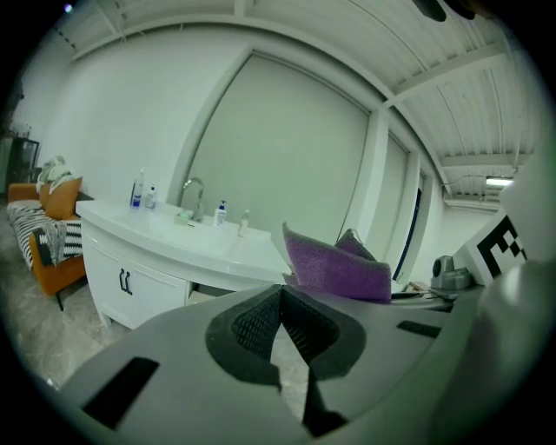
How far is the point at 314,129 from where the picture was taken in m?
1.077

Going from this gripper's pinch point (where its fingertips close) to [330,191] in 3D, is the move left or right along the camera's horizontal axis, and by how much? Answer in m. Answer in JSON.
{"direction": "right", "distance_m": 0.493}

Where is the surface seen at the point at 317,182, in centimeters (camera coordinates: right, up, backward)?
(35.5, 36.2, -116.9)

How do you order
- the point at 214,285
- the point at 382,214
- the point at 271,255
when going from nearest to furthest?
the point at 214,285
the point at 271,255
the point at 382,214

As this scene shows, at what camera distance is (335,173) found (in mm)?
1205

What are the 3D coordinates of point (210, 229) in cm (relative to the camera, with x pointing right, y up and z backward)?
(-39.6, -5.2, -70.4)

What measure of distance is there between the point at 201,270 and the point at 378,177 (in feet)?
5.371

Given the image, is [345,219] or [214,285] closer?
[214,285]

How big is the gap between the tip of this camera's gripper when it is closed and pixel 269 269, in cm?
34.7

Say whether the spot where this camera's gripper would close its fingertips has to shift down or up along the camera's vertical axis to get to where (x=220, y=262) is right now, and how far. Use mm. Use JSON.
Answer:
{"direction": "down", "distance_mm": 81}

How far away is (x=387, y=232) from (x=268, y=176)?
1.773m

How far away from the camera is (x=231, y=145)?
930 millimetres

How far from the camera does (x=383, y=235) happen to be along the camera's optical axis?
1.538 m

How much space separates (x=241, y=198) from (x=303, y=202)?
539 mm

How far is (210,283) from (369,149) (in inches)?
70.32

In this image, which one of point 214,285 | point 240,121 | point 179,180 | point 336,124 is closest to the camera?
point 214,285

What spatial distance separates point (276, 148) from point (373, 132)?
1.175m

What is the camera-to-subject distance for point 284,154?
1.049m

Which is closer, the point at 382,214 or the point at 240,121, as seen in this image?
the point at 240,121

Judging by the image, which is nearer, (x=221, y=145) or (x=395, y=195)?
(x=221, y=145)

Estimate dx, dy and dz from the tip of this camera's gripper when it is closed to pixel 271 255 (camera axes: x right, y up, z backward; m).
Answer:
(-0.044, -0.108, -0.479)

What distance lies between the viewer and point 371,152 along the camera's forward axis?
3.780 ft

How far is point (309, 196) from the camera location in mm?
1171

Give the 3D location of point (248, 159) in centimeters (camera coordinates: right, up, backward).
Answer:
(-25.2, 49.4, -98.3)

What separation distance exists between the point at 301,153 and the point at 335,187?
47.8 centimetres

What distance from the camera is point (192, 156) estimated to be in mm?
859

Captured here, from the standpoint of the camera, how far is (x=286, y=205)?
1.128m
